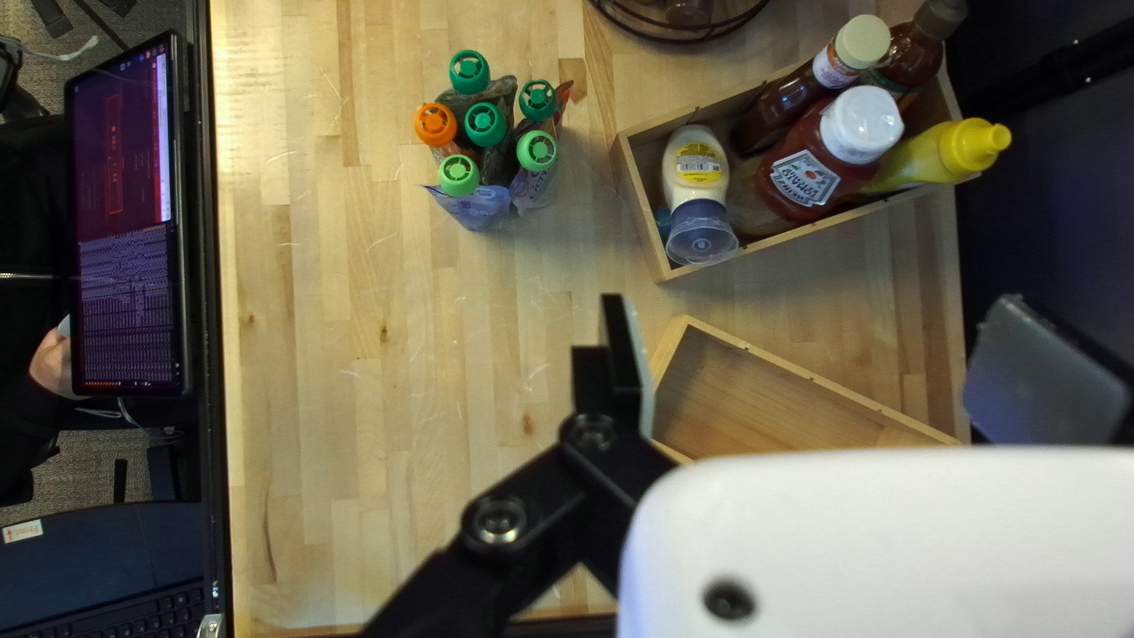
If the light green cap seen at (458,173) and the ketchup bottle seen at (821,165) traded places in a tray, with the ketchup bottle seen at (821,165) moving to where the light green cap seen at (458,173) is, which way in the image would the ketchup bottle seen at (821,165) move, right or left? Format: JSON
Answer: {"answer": "left"}
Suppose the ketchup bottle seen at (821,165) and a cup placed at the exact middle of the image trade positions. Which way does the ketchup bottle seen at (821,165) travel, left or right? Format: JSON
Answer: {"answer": "left"}
